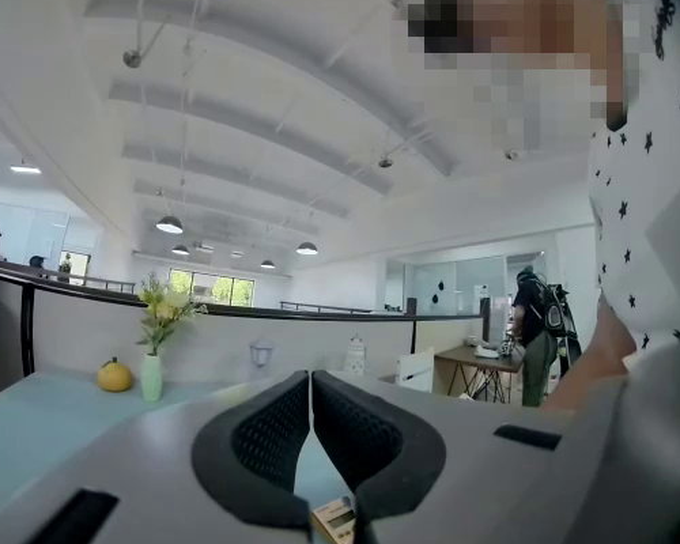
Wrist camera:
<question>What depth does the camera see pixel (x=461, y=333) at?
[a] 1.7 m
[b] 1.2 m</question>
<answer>a</answer>
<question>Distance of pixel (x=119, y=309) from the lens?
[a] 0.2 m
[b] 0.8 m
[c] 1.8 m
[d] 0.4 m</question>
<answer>d</answer>
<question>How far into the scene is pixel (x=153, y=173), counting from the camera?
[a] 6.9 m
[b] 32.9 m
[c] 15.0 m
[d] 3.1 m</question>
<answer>d</answer>
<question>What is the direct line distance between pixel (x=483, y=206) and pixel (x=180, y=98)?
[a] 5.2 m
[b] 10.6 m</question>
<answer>a</answer>
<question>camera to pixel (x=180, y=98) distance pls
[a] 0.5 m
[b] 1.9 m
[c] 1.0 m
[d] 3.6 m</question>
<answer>b</answer>
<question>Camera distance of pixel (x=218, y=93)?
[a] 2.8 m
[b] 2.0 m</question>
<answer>b</answer>
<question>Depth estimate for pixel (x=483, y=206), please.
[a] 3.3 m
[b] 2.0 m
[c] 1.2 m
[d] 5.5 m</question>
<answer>a</answer>
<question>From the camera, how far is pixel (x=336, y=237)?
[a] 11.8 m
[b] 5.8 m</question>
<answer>b</answer>
